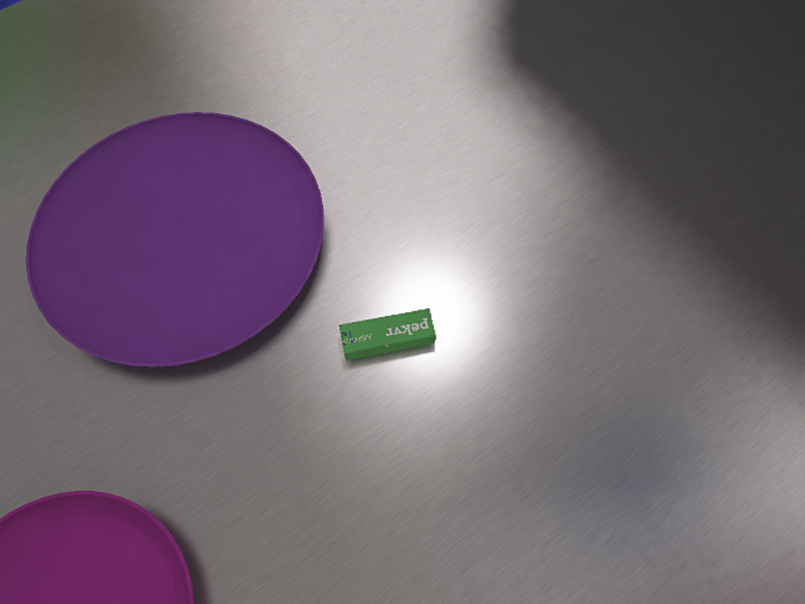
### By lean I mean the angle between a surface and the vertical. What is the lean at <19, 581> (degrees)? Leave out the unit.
90

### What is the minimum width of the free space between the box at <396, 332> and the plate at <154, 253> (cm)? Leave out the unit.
3.6

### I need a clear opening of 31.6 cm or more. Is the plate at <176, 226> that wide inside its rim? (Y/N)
N

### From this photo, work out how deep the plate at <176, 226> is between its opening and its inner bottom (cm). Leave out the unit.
1.1

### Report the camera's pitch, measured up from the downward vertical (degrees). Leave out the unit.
25

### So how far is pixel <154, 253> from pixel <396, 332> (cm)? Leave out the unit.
18.6

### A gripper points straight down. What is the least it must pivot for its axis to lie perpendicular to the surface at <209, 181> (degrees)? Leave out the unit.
0

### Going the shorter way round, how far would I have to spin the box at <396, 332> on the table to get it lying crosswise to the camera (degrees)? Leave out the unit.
11

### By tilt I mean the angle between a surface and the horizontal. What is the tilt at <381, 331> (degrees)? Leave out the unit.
0

